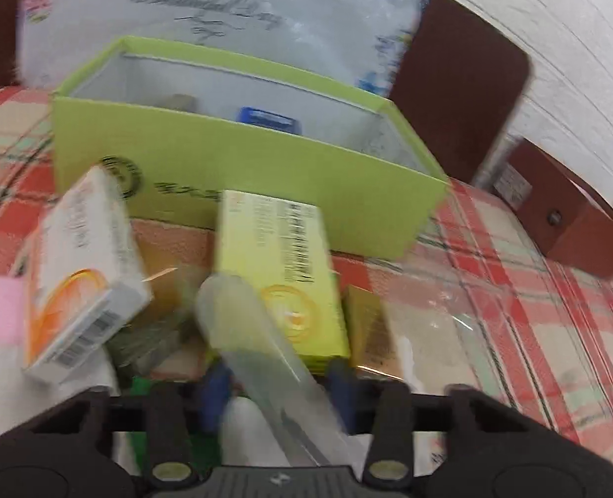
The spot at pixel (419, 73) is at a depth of 17.2 inches.
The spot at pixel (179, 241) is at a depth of 9.7 inches.
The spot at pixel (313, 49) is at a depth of 15.9 inches.
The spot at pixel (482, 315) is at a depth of 12.5 inches.
